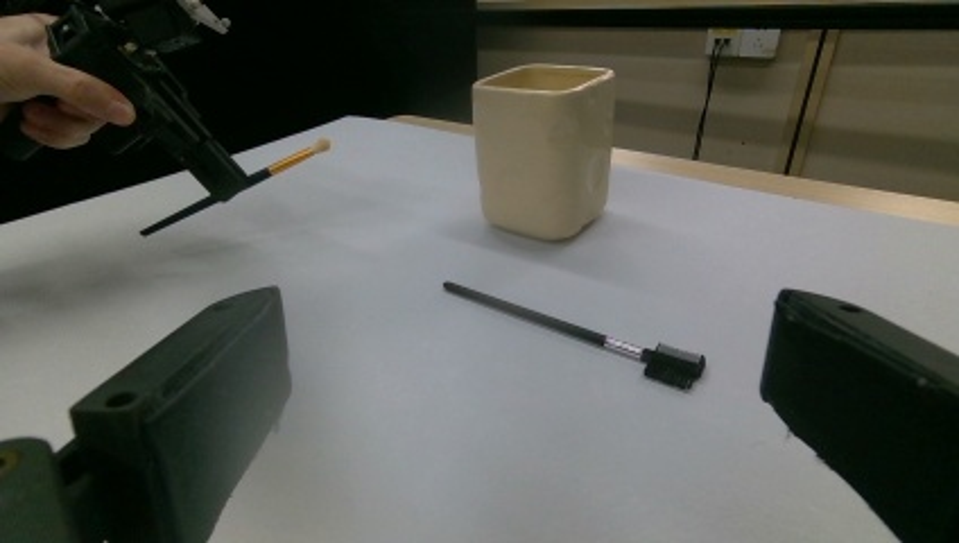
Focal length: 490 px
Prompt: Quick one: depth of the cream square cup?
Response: 30.6 centimetres

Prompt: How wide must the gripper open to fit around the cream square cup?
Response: 9.6 centimetres

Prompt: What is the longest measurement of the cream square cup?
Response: 13.7 centimetres

